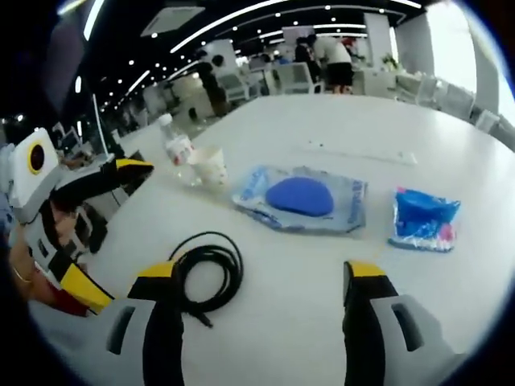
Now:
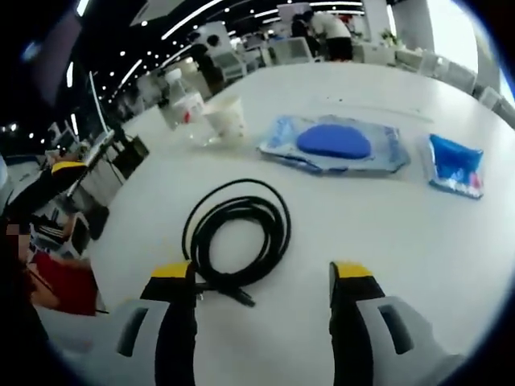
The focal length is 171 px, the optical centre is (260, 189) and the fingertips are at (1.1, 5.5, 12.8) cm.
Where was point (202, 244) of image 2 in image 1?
[179, 277]
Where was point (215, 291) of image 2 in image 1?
[186, 312]
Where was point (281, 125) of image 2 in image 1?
[255, 178]
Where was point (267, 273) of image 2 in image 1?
[224, 303]
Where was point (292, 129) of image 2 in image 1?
[266, 180]
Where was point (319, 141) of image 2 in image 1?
[285, 197]
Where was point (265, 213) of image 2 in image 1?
[227, 261]
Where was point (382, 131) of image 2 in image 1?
[350, 186]
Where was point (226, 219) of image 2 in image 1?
[198, 261]
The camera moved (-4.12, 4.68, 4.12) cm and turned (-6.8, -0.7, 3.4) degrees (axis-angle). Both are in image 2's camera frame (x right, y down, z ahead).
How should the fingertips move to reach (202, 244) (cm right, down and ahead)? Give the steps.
Same point in image 1: (179, 277)
Lens distortion: too large to triangulate
Estimated depth: about 17.1 cm
Right of the camera: about -6.3 cm
Down from the camera: about 5.9 cm
From the fingertips = (right, down, depth) - fingertips = (-6.3, 5.9, 17.1) - (1.1, 5.5, 12.8) = (-7.4, 0.4, 4.3) cm
Between the fingers? no
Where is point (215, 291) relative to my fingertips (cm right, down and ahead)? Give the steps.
Same point in image 1: (186, 312)
Lens distortion: too large to triangulate
Estimated depth: about 14.4 cm
Right of the camera: about -4.6 cm
Down from the camera: about 10.2 cm
From the fingertips = (right, down, depth) - fingertips = (-4.6, 10.2, 14.4) - (1.1, 5.5, 12.8) = (-5.7, 4.7, 1.6) cm
Between the fingers? no
